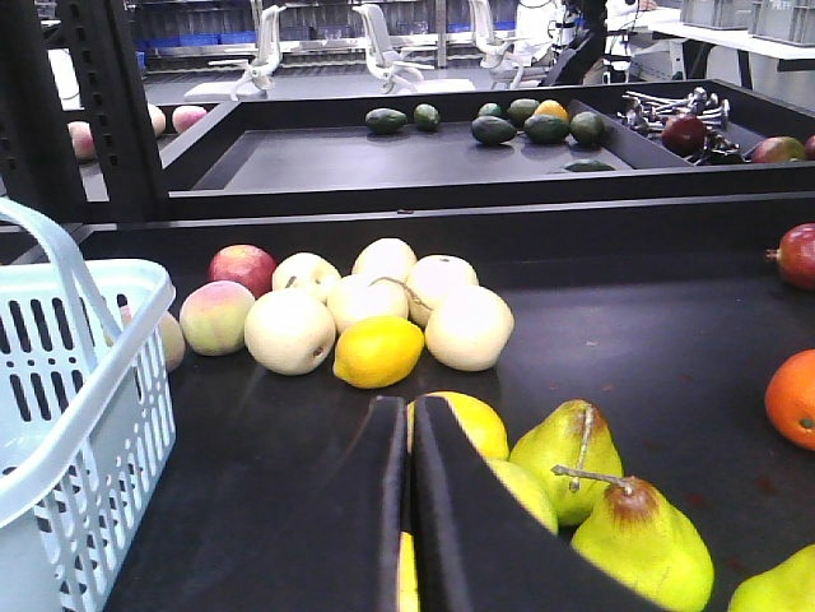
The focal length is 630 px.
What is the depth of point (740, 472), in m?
0.477
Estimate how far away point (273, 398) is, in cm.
58.9
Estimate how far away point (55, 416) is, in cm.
54.3
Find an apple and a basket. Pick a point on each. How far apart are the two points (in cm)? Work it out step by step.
Apple: pixel (289, 332), depth ≈ 58.5 cm
Basket: pixel (85, 408), depth ≈ 33.1 cm
Difference in the image plane ≈ 6.3 cm
Depth difference = 58.5 - 33.1 = 25.4 cm
Straight-line distance = √(difference in the image plane² + depth difference²) = √(6.3² + 25.4²) = 26.2 cm
